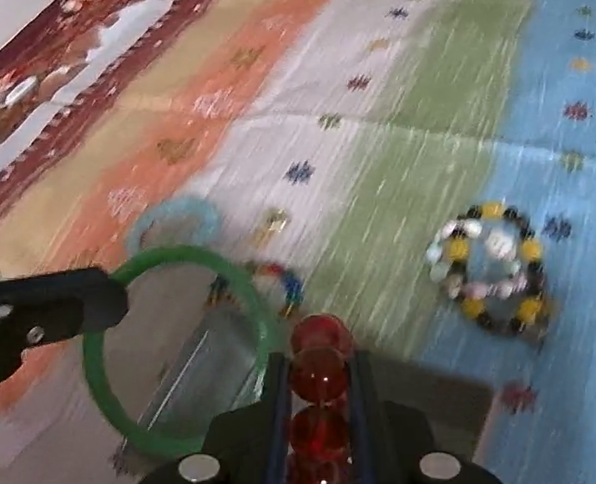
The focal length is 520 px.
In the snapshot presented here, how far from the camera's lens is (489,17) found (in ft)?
1.492

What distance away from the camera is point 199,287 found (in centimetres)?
34.6

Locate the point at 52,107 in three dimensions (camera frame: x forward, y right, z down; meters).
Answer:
(0.578, -0.310, -0.169)

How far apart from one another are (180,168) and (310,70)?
15.7 cm

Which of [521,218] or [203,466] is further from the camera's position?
[521,218]

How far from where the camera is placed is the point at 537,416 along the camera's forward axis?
0.769 feet

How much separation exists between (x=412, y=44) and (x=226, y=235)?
25.9 centimetres

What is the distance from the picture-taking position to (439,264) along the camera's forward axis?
311mm

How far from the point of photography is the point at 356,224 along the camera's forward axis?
350 millimetres

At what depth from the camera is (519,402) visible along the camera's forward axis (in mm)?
243

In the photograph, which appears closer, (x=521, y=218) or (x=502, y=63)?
(x=521, y=218)

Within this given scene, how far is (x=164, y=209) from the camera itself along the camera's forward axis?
0.402 meters

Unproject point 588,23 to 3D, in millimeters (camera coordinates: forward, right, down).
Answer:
(418, 287, -220)

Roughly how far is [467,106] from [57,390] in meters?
0.376

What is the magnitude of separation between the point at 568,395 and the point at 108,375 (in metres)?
0.280

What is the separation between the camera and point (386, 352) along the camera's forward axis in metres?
0.286

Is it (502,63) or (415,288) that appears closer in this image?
(415,288)
